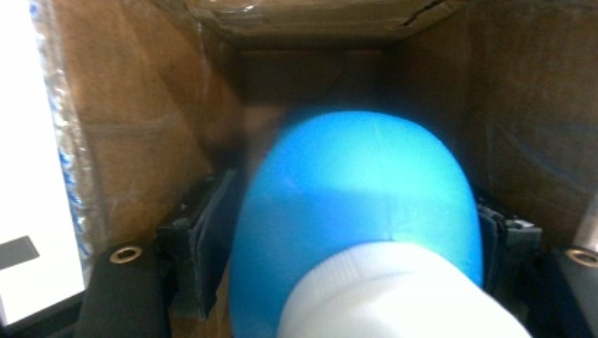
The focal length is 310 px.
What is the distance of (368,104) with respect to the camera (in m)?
0.210

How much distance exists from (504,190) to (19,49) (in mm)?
297

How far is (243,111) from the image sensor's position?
0.645 feet

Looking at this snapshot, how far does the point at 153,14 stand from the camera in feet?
0.253

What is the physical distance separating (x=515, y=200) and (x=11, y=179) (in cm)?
31.9

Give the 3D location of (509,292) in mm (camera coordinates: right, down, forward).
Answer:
(52, 30, 75)

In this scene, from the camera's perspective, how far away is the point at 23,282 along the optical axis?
25.6cm

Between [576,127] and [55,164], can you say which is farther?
[55,164]

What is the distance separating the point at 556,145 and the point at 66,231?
12.13 inches

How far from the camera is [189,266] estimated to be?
0.241ft

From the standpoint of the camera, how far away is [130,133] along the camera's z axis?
6.8cm

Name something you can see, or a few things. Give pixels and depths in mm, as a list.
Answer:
- box [133,127]: 69 mm

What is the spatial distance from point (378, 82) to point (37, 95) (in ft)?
0.797

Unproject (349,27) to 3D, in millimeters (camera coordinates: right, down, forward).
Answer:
(21, -60, 128)

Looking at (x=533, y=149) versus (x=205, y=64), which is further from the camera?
(x=205, y=64)

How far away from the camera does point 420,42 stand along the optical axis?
0.441ft

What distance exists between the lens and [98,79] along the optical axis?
0.058 meters
